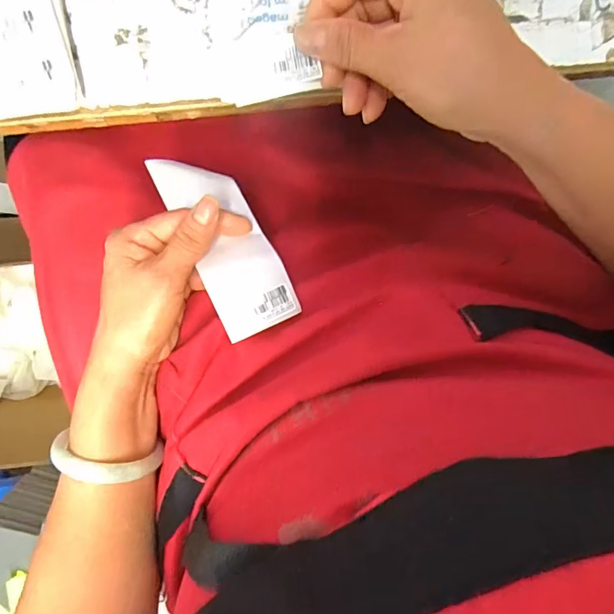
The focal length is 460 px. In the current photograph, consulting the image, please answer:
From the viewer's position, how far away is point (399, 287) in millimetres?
294

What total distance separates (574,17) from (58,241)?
1.308 feet

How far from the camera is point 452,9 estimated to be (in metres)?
0.21

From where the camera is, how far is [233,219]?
306mm

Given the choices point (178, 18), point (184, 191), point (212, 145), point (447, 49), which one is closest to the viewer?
point (447, 49)

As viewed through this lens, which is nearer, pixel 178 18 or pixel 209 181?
pixel 178 18

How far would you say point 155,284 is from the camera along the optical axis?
27.3 centimetres

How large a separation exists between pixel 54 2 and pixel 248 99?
12.1 centimetres

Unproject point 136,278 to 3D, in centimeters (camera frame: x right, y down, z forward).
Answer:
(-10.3, -1.7, 27.5)

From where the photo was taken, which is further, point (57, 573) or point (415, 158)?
point (415, 158)

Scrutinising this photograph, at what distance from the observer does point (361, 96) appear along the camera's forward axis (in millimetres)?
261

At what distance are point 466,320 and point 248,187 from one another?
0.24 m

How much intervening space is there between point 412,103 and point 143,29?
0.17m

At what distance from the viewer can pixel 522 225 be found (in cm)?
33.6

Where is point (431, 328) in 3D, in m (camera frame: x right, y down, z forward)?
(0.072, 0.012, 0.265)

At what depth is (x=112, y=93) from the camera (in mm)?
280

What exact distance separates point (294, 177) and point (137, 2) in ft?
0.60

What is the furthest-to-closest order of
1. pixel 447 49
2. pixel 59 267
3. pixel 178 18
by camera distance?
pixel 59 267, pixel 178 18, pixel 447 49

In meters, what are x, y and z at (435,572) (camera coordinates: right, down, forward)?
(0.045, 0.092, 0.159)

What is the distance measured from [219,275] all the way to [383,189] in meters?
0.18

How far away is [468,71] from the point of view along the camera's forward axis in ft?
0.71

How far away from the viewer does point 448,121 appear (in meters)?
0.23

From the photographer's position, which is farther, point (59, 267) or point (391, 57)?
point (59, 267)
